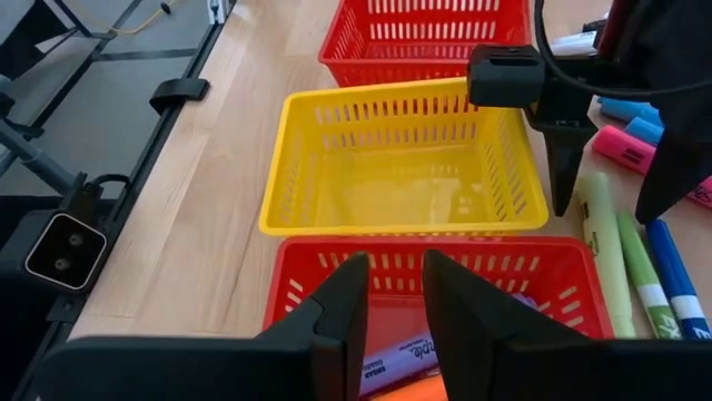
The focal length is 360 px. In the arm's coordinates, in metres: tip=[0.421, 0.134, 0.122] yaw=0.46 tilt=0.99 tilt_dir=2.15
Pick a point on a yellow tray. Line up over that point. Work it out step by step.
Yellow tray: pixel (398, 162)
Going straight down, the gripper lands at: (414, 346)
Error right in the picture ~ 0.000 m
Error up in the picture ~ 0.137 m
Picture right, in the arm's axes = (cos(yaw), sin(yaw)) = (cos(0.46), sin(0.46)) = (0.896, 0.444)
Picture up, in the arm's axes = (-sin(yaw), cos(yaw)) = (-0.444, 0.896)
Move = error right * picture right + error up * picture up = 0.000 * (0.896, 0.444) + 0.137 * (-0.444, 0.896) = (-0.061, 0.123) m
Goal = tip + move = (0.421, 0.134) + (-0.061, 0.123) = (0.360, 0.257) m
Length of the move = sqrt((-0.061)**2 + 0.123**2) = 0.137 m
Already lined up (within 0.02 m)? 0.137 >= 0.02, so no
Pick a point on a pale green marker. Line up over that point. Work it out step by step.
Pale green marker: pixel (639, 265)
Going straight down, the gripper lands at: (414, 346)
Error right in the picture ~ 0.132 m
Error up in the picture ~ 0.041 m
Picture right, in the arm's axes = (cos(yaw), sin(yaw)) = (cos(0.46), sin(0.46)) = (0.896, 0.444)
Picture up, in the arm's axes = (-sin(yaw), cos(yaw)) = (-0.444, 0.896)
Move = error right * picture right + error up * picture up = 0.132 * (0.896, 0.444) + 0.041 * (-0.444, 0.896) = (0.100, 0.095) m
Goal = tip + move = (0.421, 0.134) + (0.100, 0.095) = (0.521, 0.229) m
Length of the move = sqrt(0.100**2 + 0.095**2) = 0.138 m
Already lined up (within 0.02 m)? 0.138 >= 0.02, so no
